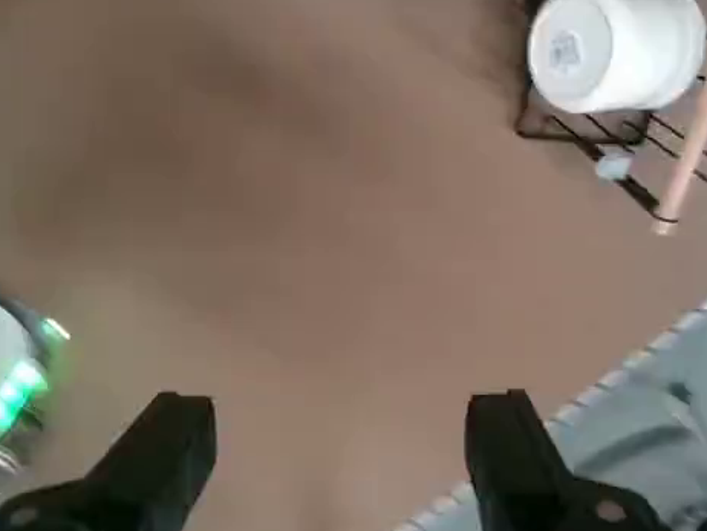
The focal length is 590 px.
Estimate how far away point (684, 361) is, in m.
1.91
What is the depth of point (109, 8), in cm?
48.9
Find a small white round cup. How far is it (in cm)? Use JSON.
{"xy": [617, 46], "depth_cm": 37.5}
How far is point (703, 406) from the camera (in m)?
2.02
